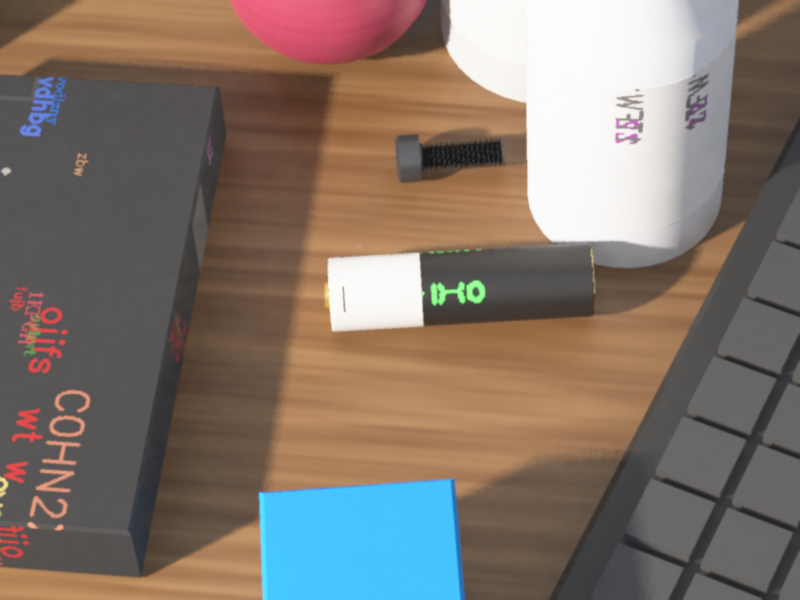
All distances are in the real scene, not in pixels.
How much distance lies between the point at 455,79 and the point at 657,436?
13.3 centimetres

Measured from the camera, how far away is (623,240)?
2.234 ft

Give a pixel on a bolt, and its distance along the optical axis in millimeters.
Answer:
(442, 156), 703 millimeters

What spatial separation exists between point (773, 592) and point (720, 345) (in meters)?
0.07

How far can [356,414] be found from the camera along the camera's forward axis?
26.26 inches

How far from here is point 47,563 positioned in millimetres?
641

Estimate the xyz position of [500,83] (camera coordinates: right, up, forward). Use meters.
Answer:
(0.027, 0.057, 0.722)

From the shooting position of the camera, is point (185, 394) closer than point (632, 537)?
No

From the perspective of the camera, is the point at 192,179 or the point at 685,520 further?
the point at 192,179

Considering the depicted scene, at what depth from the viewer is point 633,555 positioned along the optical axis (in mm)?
621

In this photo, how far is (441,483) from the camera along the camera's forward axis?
0.60 metres

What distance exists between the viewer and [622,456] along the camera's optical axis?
65.7 cm

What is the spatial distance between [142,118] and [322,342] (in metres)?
0.08

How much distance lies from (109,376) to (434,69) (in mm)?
138

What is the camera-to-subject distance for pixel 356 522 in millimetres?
598

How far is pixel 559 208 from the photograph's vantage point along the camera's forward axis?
0.68 metres

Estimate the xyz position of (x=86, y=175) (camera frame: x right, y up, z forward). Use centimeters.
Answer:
(-7.9, 3.1, 68.8)

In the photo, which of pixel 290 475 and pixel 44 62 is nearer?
pixel 290 475
